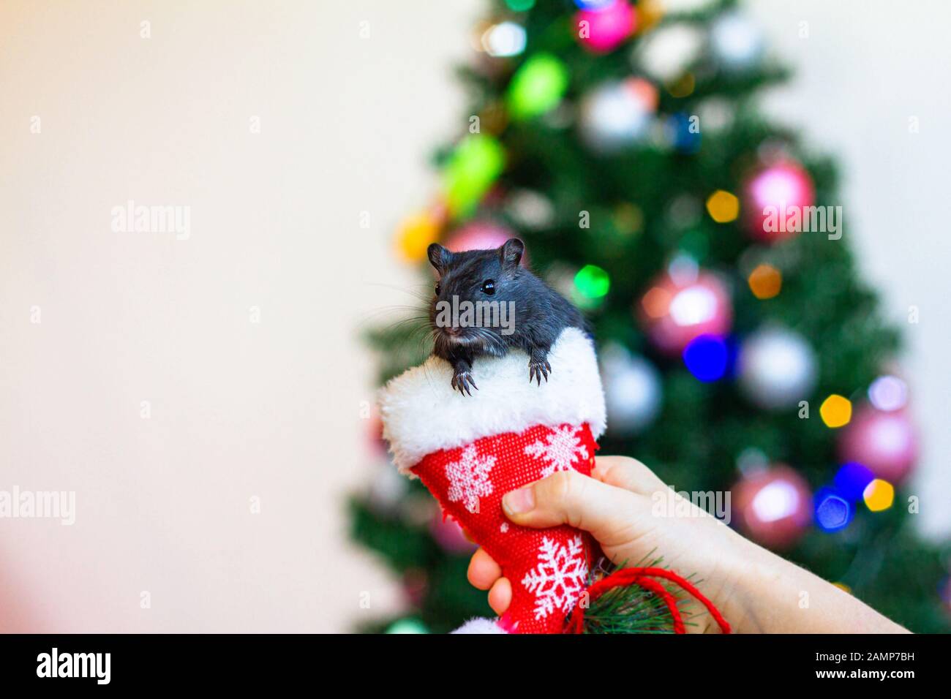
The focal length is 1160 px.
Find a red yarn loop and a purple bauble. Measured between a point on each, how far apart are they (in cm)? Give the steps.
Red yarn loop: at (650, 587), depth ≈ 45.3 cm
Purple bauble: at (881, 442), depth ≈ 76.0 cm
Difference in the image plane ≈ 19.9 cm
Depth difference = 76.0 - 45.3 = 30.7 cm
Total distance = √(difference in the image plane² + depth difference²) = √(19.9² + 30.7²) = 36.6 cm
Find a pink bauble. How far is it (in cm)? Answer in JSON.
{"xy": [685, 310], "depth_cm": 72.3}
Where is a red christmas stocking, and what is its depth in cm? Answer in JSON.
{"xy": [506, 462], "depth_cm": 47.3}
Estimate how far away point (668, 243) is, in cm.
73.7
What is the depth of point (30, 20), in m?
0.999
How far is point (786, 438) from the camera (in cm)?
76.4
